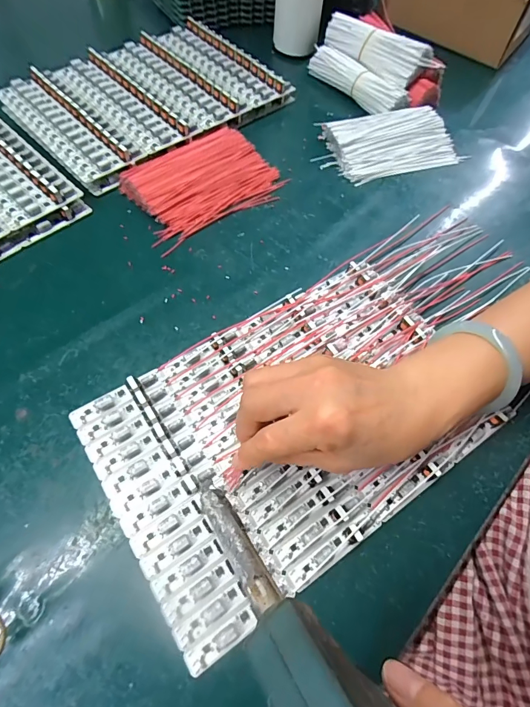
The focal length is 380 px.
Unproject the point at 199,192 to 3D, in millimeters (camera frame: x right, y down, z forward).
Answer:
(-67, -165, 398)

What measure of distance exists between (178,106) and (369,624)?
533 millimetres

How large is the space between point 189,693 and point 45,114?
54.0 cm

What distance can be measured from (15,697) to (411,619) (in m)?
0.237

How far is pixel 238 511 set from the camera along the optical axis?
26.0 cm

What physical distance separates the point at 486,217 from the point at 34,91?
0.524 m

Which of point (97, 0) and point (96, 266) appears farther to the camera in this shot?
point (97, 0)

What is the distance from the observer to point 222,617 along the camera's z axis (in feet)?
0.740

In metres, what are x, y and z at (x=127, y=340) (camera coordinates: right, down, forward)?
(-0.116, -0.010, 0.321)

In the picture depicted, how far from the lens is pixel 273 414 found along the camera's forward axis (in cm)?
22.7

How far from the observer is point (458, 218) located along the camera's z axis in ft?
1.357

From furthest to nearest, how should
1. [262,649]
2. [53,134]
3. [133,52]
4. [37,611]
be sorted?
1. [133,52]
2. [53,134]
3. [37,611]
4. [262,649]

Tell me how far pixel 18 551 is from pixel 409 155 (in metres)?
0.540

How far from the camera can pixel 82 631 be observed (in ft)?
0.735

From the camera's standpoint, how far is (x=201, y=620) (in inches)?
8.97

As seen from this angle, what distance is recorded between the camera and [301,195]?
422mm

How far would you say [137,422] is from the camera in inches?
11.30

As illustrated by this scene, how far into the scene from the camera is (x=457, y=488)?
10.86 inches

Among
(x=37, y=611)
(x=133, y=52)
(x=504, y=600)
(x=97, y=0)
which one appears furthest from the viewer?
(x=97, y=0)

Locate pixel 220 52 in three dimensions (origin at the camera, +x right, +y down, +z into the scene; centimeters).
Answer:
(-5.7, -38.9, 50.9)

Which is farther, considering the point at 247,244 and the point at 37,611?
the point at 247,244

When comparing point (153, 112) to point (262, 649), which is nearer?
point (262, 649)

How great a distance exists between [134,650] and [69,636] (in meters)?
0.039
